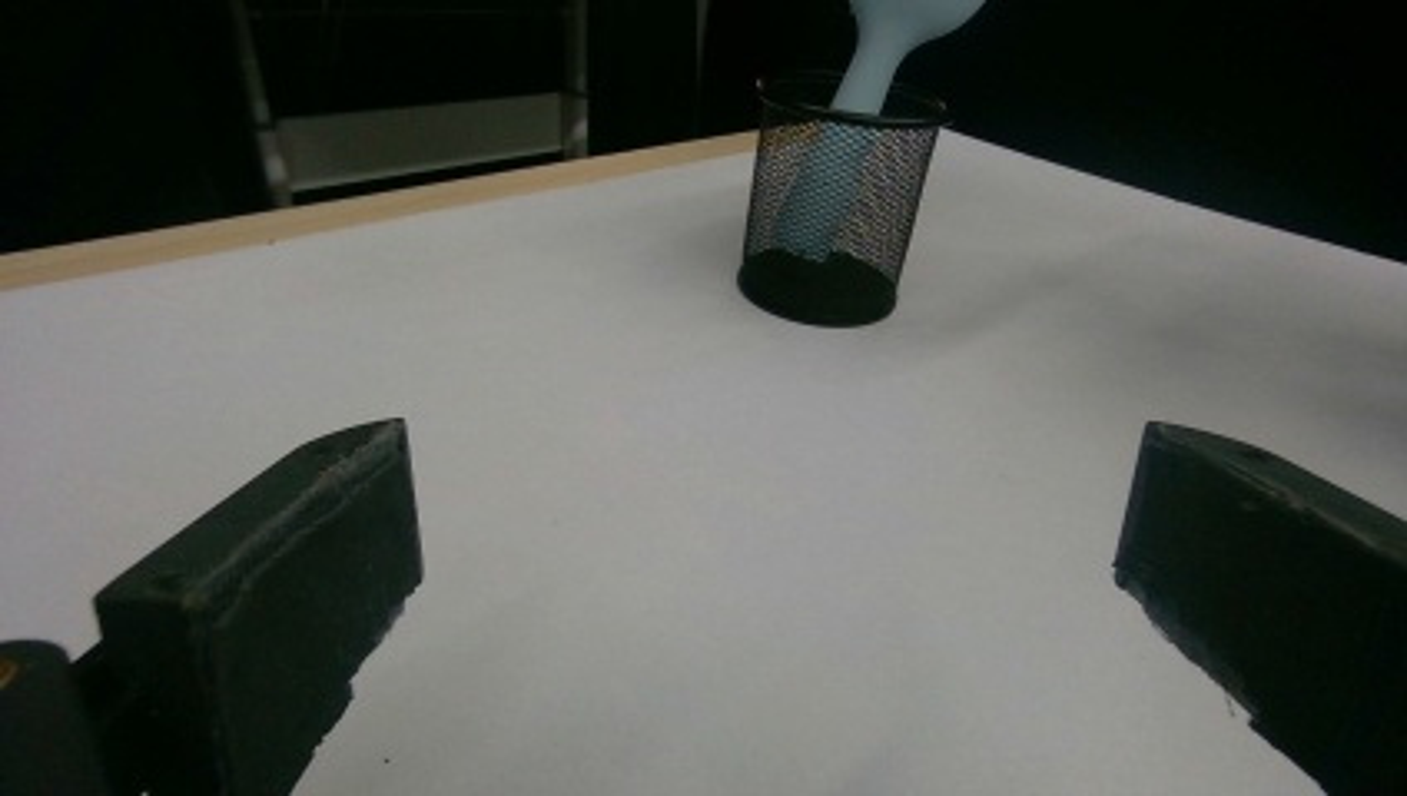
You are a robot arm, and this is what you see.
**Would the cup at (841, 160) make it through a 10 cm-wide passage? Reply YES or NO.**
YES.

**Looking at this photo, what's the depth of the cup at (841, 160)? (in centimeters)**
30.1 cm.

